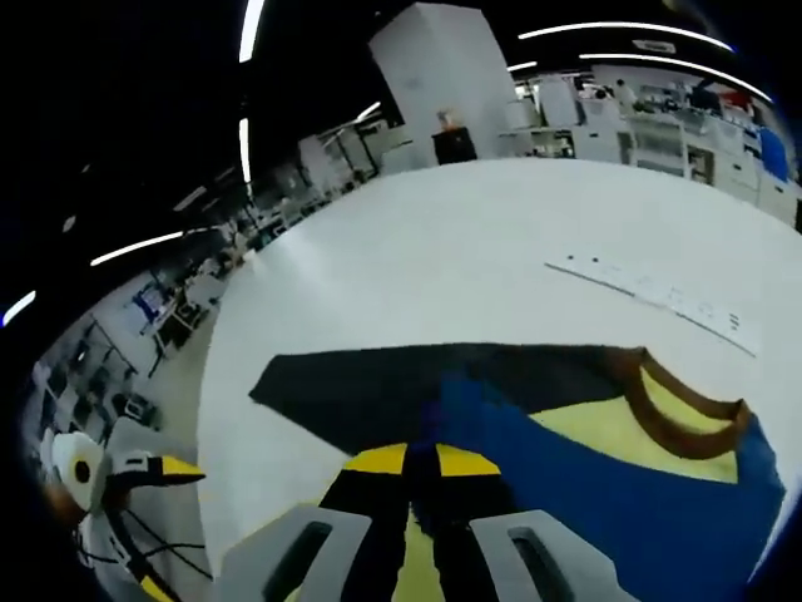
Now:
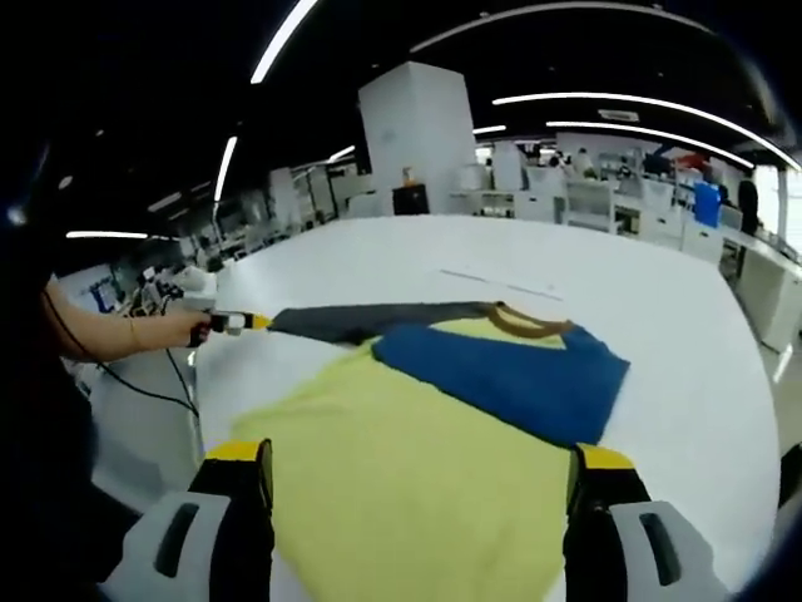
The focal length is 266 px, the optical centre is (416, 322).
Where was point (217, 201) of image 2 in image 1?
[248, 182]
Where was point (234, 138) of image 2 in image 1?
[245, 120]
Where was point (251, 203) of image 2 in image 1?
[285, 176]
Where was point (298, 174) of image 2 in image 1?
[328, 140]
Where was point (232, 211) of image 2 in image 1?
[265, 188]
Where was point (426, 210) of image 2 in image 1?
[474, 154]
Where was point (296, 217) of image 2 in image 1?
[333, 182]
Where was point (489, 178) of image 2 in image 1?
[539, 114]
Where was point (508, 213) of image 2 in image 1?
[565, 152]
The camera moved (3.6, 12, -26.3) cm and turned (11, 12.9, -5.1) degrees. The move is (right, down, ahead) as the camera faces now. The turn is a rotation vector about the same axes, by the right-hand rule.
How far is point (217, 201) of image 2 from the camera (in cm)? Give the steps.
In image 1: (248, 182)
Lens distortion: too large to triangulate
Depth ~ 364.2 cm
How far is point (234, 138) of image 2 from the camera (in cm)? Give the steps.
In image 1: (245, 120)
Lens distortion: too large to triangulate
Depth ~ 276.3 cm
